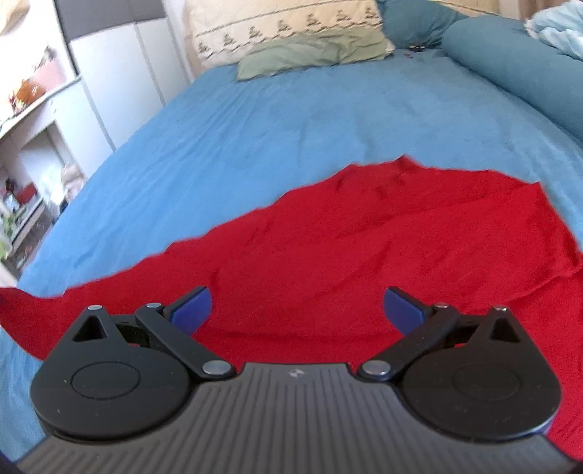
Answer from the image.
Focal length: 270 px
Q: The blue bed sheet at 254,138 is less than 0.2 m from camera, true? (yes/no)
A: no
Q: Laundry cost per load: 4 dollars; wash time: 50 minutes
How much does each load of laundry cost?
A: Each load of laundry costs 4 dollars.
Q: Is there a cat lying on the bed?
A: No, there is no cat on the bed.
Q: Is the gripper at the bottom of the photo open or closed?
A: The gripper is open.
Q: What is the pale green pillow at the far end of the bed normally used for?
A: Resting your head on
